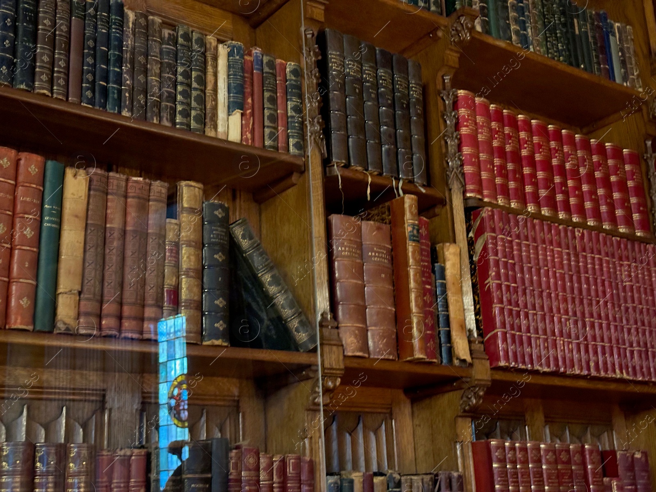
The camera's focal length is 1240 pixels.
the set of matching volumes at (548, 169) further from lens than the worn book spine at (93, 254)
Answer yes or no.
Yes

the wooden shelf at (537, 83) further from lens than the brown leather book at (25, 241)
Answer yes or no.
Yes

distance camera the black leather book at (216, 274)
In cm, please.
221.5 centimeters

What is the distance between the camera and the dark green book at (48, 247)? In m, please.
2.049 meters

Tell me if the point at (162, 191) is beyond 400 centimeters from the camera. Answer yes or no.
No

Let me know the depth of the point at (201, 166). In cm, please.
231.5 centimeters

